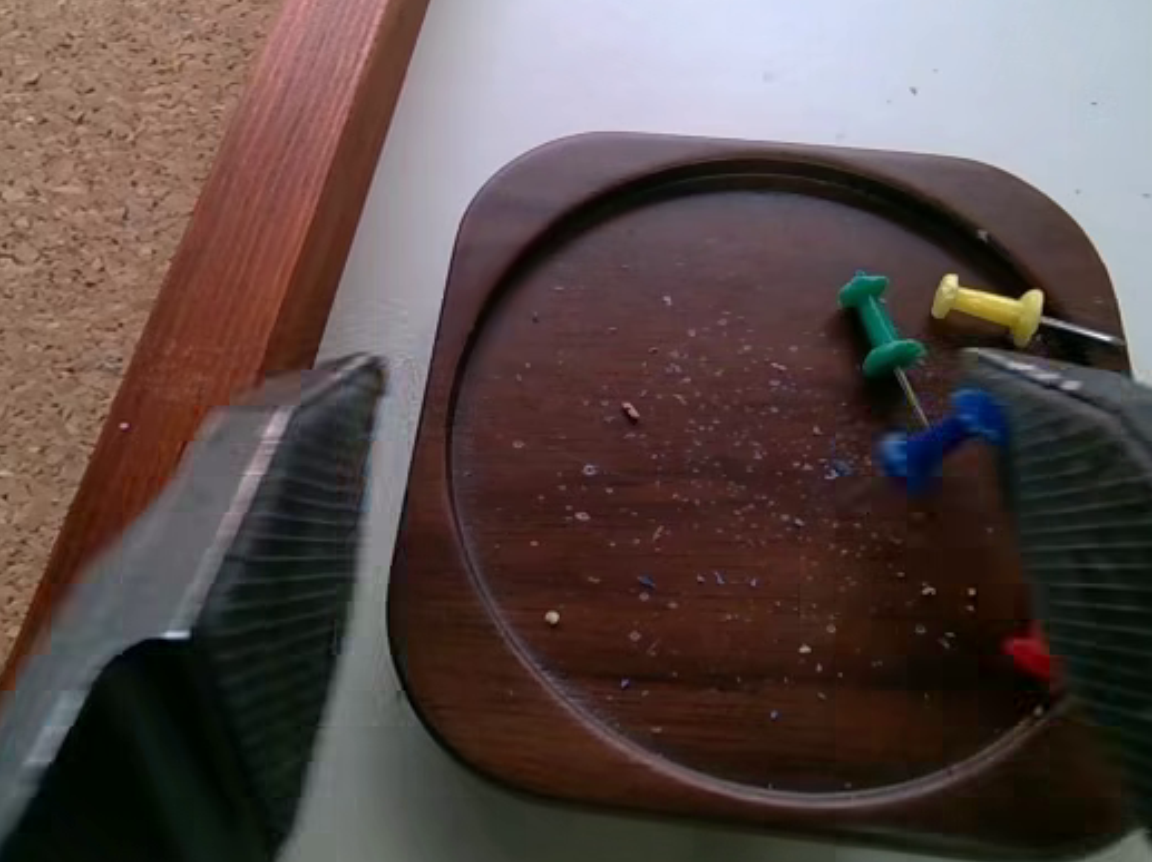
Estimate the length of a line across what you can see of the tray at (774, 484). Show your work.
True size ≈ 8.7 cm
Opposite edges: (749, 826), (800, 149)
Size in pixels = √((800 − 749)² + (826 − 149)²) = 679 px
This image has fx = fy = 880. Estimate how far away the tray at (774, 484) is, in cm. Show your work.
Distance from the camera = focal length × true size ÷ size in pixels = 880 × 8.7 ÷ 679 = 11.3 cm
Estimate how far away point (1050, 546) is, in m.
0.082
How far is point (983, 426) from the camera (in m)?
0.097
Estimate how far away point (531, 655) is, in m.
0.098
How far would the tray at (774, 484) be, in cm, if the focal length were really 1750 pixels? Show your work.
Distance from the camera = focal length × true size ÷ size in pixels = 1750 × 8.7 ÷ 679 = 22.4 cm
